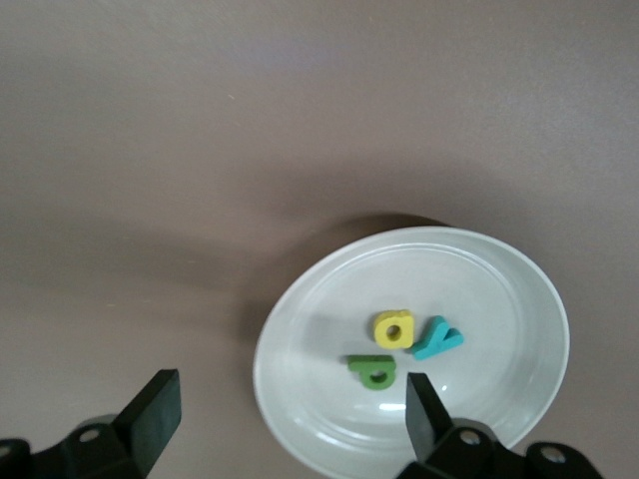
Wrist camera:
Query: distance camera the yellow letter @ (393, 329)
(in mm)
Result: 254
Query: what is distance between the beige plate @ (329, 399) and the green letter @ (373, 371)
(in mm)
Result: 40
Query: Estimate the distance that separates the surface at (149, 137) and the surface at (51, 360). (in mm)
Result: 169
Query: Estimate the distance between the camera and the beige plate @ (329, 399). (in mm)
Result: 271
